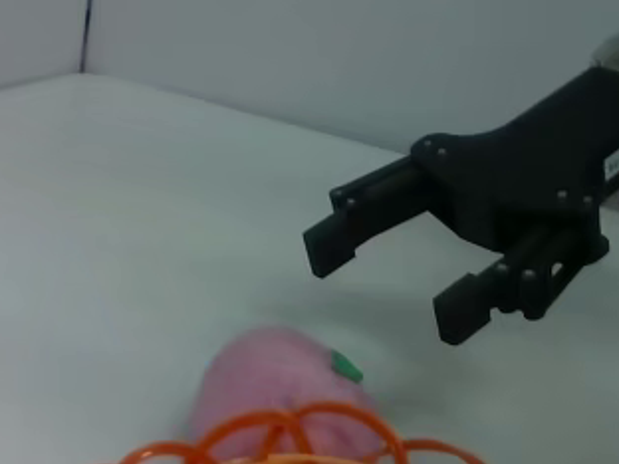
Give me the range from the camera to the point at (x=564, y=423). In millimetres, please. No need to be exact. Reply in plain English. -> Approximately 459 mm.
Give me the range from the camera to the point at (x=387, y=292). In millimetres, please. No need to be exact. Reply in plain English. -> Approximately 559 mm.
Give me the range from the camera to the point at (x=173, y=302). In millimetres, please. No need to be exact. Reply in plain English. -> Approximately 504 mm.
